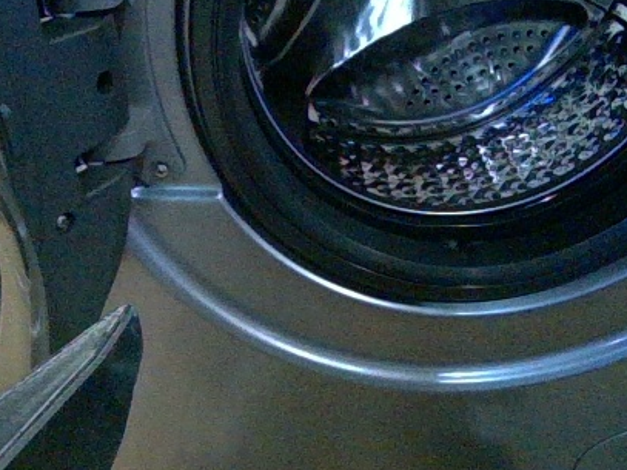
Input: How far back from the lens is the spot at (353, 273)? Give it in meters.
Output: Somewhere near 0.47 meters.
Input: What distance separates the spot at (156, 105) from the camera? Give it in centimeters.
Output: Somewhere near 37 centimeters.
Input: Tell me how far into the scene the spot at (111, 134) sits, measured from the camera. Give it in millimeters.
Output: It's 343 millimeters away.
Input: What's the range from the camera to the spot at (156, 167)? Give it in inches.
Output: 16 inches, roughly.
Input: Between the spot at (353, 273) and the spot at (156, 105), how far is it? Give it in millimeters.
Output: Roughly 189 millimeters in a straight line.
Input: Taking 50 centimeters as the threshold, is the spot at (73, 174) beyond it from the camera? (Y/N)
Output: N
